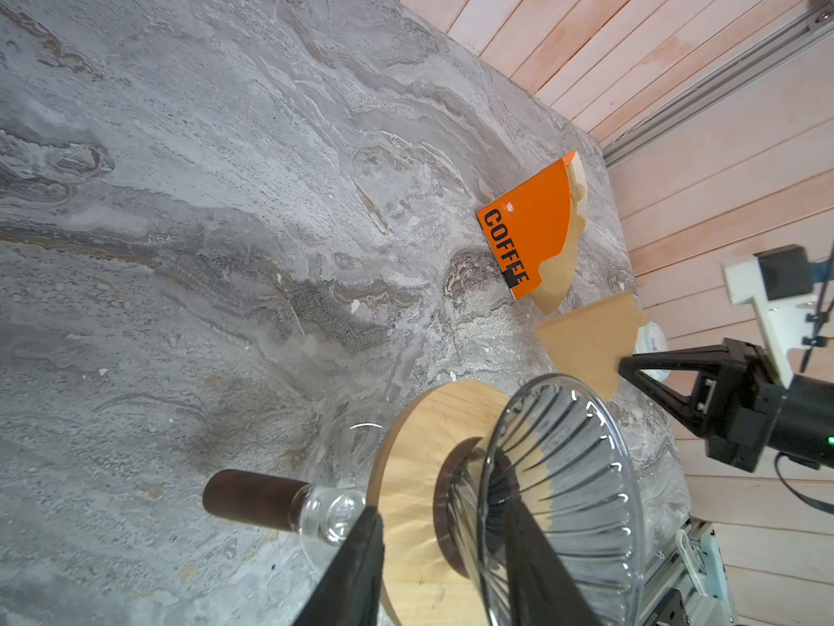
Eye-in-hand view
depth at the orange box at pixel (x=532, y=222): 0.40 m
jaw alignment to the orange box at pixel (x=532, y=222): 0.10 m right and 0.00 m up
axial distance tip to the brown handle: 0.06 m
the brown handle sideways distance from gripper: 0.09 m left
